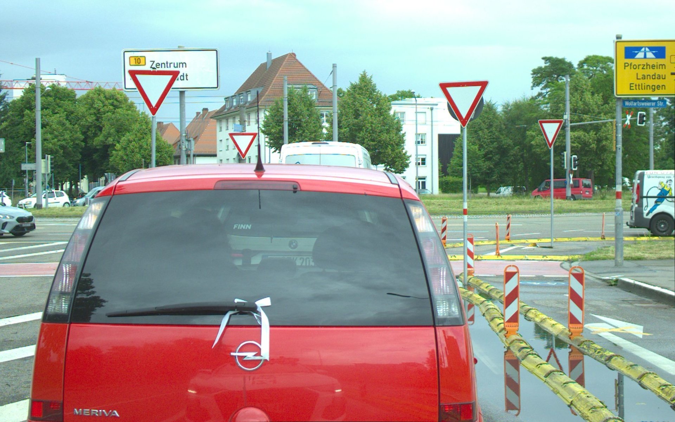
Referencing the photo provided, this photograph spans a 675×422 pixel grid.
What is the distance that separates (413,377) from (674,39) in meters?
20.6

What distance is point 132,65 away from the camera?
74.3 ft

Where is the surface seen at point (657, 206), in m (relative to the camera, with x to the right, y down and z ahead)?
(9.31, 0.00, 34.75)

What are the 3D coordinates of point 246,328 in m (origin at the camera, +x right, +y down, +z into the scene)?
(-0.29, 0.40, 3.93)

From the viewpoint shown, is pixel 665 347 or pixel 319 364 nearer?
pixel 319 364

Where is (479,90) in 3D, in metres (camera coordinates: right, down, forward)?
(2.28, -1.83, 19.12)

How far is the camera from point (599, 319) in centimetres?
1455

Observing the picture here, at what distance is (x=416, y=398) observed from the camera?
3.96 metres

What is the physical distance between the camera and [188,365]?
3.90m

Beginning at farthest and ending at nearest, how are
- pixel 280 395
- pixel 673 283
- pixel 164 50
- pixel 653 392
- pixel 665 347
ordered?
pixel 164 50 > pixel 673 283 > pixel 665 347 > pixel 653 392 > pixel 280 395

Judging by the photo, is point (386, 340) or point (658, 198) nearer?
point (386, 340)

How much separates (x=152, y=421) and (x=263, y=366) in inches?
16.2

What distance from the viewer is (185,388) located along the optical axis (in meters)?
3.89

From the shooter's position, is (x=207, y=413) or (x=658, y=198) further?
(x=658, y=198)

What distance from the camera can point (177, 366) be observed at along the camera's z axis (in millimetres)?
3941

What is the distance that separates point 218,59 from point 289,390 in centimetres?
1975

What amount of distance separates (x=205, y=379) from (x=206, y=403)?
9cm

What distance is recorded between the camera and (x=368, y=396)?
393 centimetres

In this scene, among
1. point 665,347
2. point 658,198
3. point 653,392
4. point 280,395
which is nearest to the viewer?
point 280,395

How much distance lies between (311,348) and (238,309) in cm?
28

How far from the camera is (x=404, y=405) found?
3962 millimetres

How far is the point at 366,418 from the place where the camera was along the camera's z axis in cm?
394

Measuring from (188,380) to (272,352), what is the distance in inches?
11.4
